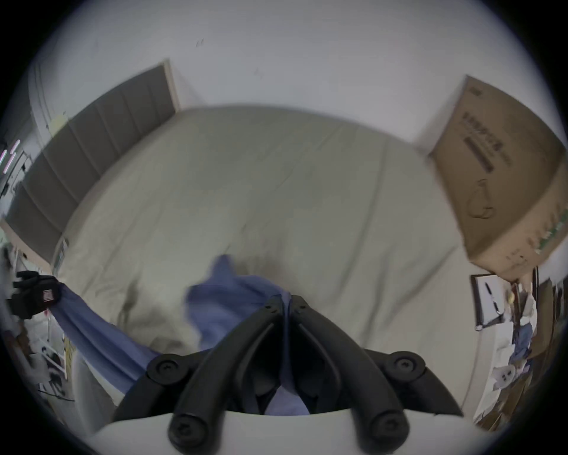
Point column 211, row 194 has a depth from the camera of 14.5 inches.
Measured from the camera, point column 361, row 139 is 21.5 inches away.
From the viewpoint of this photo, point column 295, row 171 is 16.3 inches away.
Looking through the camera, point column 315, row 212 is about 13.6 inches away.
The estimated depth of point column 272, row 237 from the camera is 12.3 inches.
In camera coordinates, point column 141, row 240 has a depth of 11.8 inches.
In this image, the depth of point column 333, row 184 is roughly 15.5 inches.
